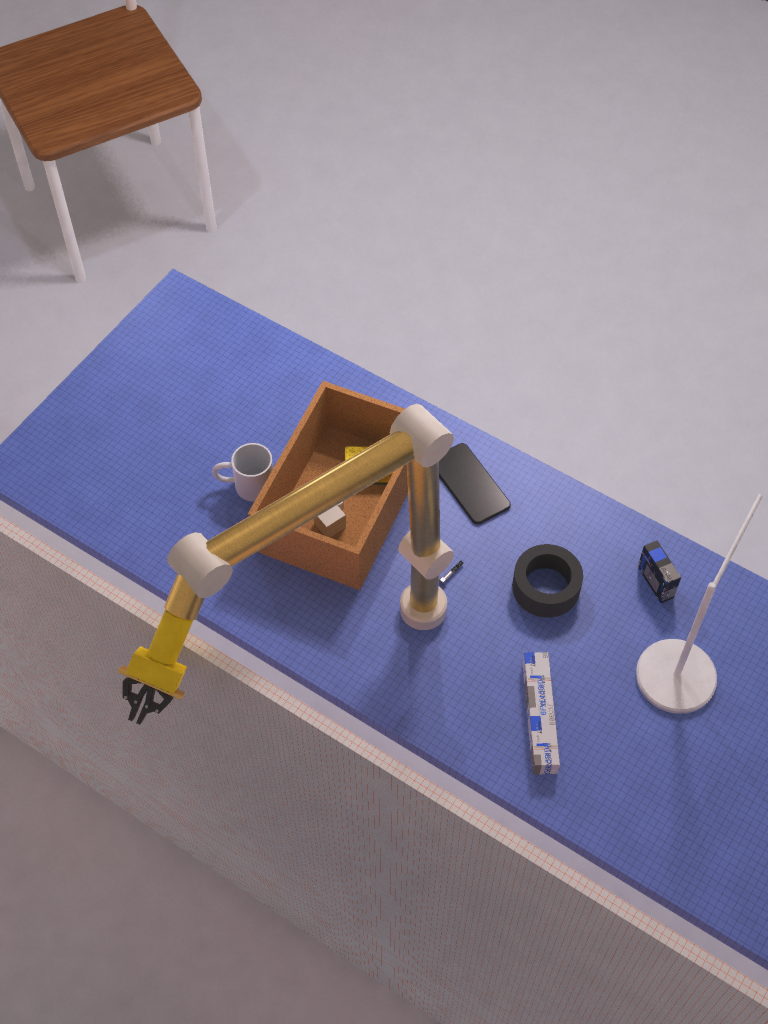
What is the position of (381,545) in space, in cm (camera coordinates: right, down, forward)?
(-0.4, 5.8, 243.3)

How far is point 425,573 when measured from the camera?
2180 millimetres

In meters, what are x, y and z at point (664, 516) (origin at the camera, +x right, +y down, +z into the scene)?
(0.665, 0.011, 3.348)

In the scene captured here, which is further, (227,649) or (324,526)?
(227,649)

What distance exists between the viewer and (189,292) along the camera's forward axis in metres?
2.75

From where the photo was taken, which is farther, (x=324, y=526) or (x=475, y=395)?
(x=475, y=395)

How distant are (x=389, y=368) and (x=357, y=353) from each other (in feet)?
0.31

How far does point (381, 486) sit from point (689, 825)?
78.2cm

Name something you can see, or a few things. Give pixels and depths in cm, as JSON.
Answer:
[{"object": "phone", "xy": [472, 484], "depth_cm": 249.6}, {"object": "box", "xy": [659, 571], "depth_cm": 233.2}]

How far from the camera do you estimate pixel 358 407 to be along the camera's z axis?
248.2cm

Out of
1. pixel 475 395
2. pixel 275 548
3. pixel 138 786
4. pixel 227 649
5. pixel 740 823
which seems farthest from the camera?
pixel 475 395

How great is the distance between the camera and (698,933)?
282.3cm

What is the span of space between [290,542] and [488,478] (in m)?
0.39

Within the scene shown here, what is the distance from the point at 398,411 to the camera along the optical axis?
2443mm

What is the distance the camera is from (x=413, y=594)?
2.29 metres

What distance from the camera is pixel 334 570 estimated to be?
2.37 metres

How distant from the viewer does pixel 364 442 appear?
2551mm

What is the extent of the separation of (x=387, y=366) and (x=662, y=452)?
72.2 cm
